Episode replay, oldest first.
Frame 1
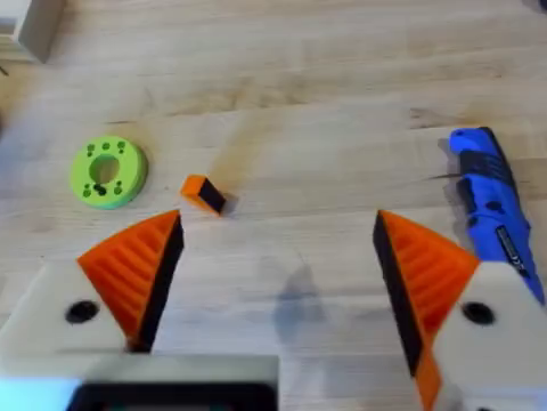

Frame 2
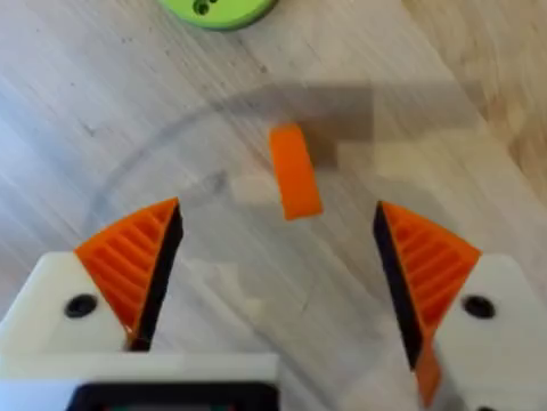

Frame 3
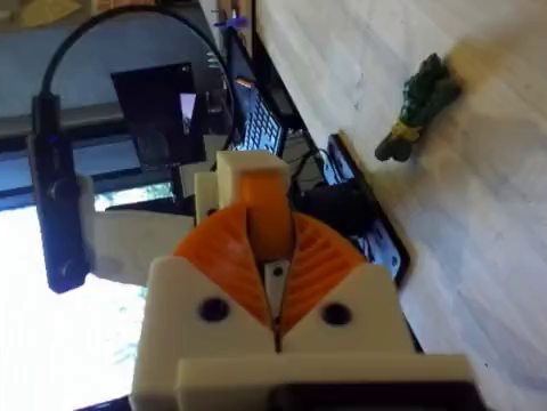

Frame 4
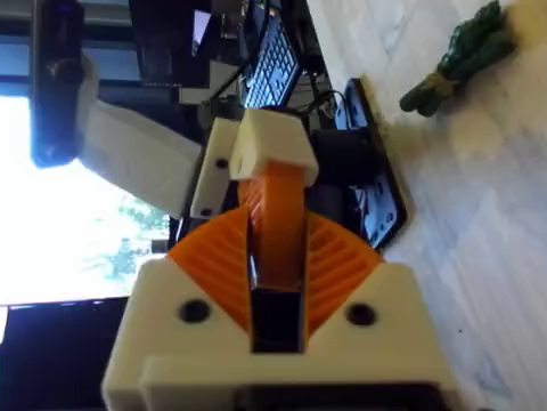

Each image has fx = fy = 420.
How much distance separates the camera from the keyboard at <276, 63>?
Around 33.5 inches
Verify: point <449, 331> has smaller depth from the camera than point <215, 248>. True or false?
False
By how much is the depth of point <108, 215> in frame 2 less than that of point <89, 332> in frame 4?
50.6 inches
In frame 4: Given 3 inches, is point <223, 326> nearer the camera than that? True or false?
False
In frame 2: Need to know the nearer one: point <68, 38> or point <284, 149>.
Point <284, 149>
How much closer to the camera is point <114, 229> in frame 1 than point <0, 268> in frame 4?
77.9 inches
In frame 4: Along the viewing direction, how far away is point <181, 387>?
Around 4.1 inches
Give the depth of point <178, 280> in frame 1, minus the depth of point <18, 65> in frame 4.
-88.1 inches
